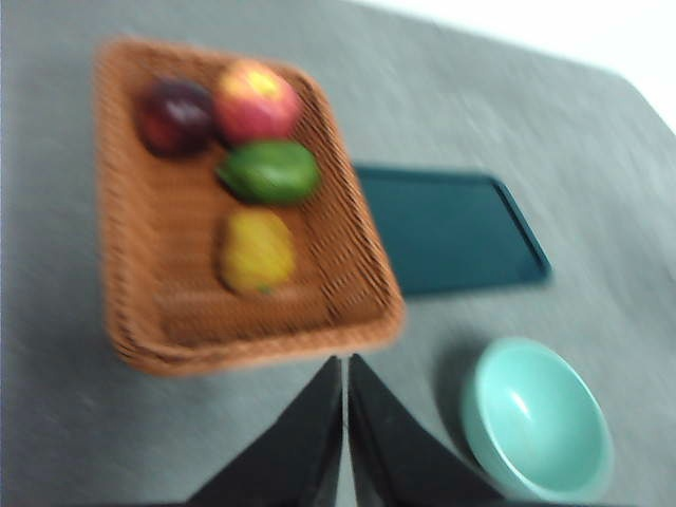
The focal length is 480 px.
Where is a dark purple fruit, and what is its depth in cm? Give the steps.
Position in the image: (174, 115)
Edge pixels: (175, 78), (175, 155)
Apparent span = 155 - 78 = 77 px
Actual span ≈ 5.9 cm
Distance from the camera = focal length × actual span / apparent span = 480 × 5.9 / 77 = 36.8 cm
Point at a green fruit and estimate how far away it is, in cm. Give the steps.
Position in the image: (264, 171)
Edge pixels: (217, 172), (318, 172)
Apparent span = 318 - 217 = 101 px
Actual span ≈ 8.4 cm
Distance from the camera = focal length × actual span / apparent span = 480 × 8.4 / 101 = 39.9 cm
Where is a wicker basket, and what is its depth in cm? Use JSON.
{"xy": [174, 321], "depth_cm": 33.4}
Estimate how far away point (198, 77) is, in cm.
42.4
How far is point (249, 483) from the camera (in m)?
0.071
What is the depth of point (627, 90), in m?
1.021
